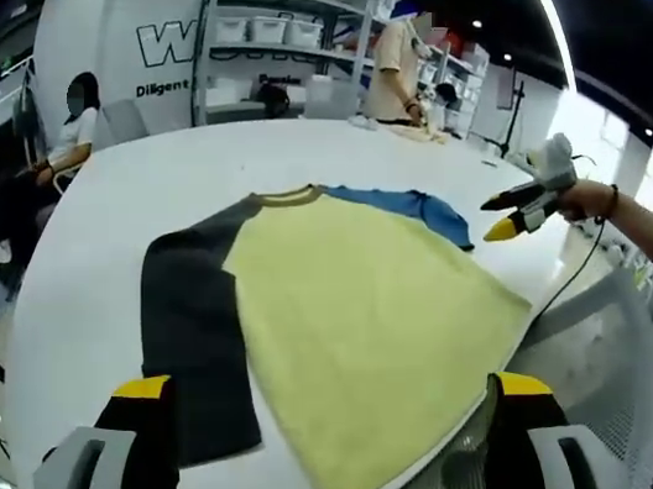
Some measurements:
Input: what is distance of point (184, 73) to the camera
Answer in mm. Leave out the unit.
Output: 1836
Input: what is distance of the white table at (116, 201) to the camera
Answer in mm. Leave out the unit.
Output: 392
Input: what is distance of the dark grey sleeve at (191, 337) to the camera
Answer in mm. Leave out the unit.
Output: 207
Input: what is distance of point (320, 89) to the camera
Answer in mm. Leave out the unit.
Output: 2188
